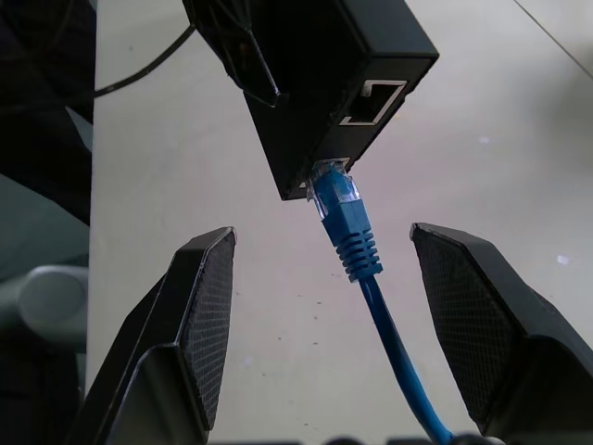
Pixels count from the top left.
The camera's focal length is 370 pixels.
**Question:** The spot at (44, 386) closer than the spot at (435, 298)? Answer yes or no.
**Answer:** No

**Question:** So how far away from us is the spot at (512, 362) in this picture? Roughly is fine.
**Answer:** 6 centimeters

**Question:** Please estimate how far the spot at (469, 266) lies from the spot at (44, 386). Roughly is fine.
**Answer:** 42 centimeters

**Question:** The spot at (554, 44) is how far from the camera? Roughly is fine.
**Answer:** 30 centimeters

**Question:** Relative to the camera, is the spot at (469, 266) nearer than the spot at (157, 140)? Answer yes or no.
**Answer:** Yes

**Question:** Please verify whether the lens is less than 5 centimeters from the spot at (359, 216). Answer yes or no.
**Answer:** No

